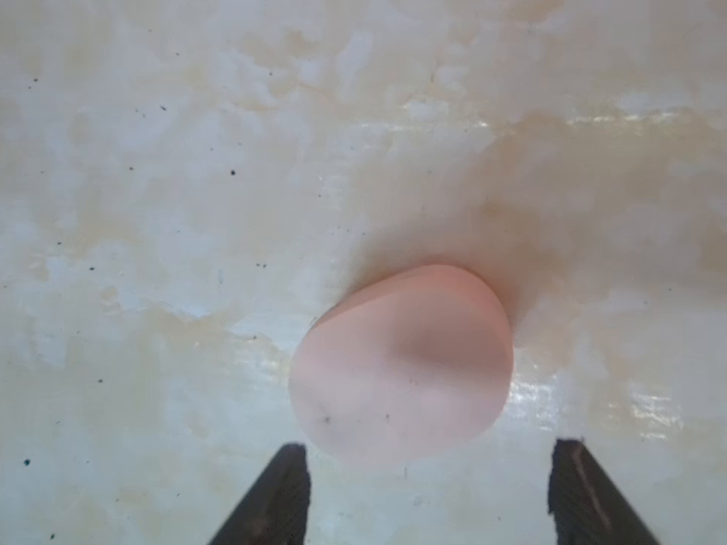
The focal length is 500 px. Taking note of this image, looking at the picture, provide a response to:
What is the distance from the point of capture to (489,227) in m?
0.134

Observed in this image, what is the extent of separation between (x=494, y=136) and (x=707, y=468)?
4.08 inches

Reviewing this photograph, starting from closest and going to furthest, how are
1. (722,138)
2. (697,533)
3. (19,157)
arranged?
(722,138)
(697,533)
(19,157)

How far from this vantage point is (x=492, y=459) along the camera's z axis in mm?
155

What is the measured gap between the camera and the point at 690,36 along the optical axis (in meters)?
0.105

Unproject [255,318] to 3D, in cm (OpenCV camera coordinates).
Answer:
(-3.2, 1.2, 16.5)

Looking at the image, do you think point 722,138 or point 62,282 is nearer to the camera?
point 722,138

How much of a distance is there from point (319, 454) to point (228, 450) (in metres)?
0.032

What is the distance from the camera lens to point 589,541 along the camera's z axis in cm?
8.3

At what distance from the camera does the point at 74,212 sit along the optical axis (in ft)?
0.568

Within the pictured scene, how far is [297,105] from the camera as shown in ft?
0.459

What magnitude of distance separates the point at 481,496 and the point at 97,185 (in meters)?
0.150

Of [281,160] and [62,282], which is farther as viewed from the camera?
[62,282]

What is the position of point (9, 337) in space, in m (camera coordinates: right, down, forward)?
(-0.122, 0.019, 0.197)

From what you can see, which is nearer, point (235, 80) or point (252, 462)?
point (235, 80)

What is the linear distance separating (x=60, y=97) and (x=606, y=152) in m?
0.163

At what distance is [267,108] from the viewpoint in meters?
0.143

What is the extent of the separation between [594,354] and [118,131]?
154mm

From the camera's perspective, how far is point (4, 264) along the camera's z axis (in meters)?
0.188

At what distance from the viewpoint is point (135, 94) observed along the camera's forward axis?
0.154 m

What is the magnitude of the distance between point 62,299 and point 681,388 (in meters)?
0.195

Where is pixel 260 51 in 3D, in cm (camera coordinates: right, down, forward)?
(-2.9, -5.9, 13.8)

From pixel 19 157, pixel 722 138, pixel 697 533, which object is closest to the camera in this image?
pixel 722 138
